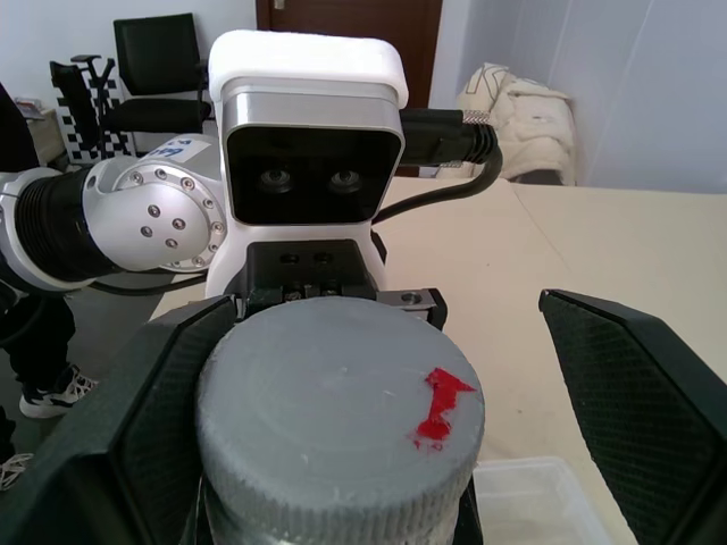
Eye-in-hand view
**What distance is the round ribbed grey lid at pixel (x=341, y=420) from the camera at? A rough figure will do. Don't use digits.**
seven centimetres

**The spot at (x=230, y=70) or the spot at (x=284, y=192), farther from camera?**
the spot at (x=284, y=192)

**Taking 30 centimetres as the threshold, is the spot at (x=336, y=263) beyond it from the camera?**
no

